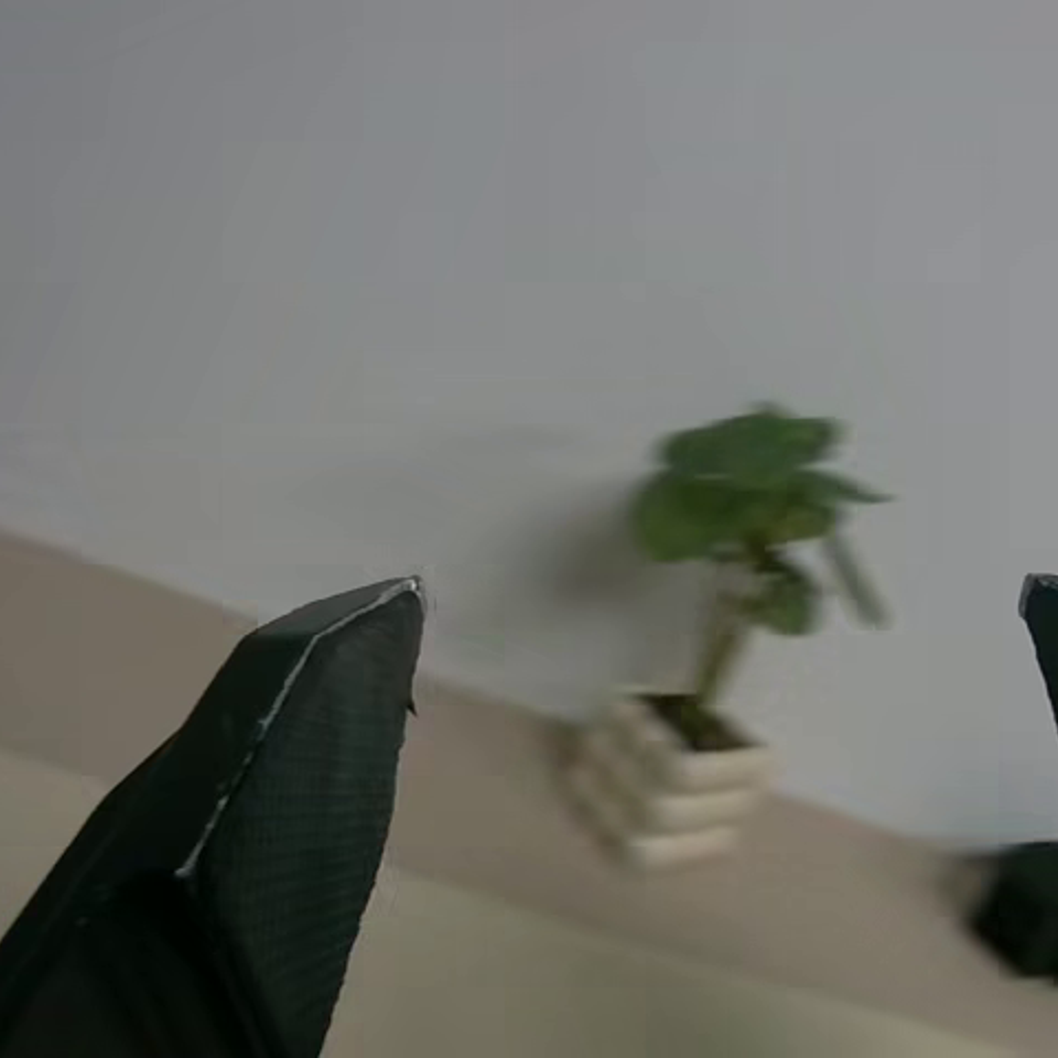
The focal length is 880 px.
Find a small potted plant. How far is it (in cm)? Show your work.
Position in the image: (668, 776)
Edge pixels: (688, 861), (793, 414)
Size in pixels = √((793 - 688)² + (861 - 414)²) = 459 px
Actual size ≈ 26.9 cm
Distance from the camera = focal length · actual size / size in pixels = 880 · 26.9 / 459 = 51.6 cm
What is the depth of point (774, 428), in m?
0.476
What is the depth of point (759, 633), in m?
0.610
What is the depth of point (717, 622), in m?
0.529
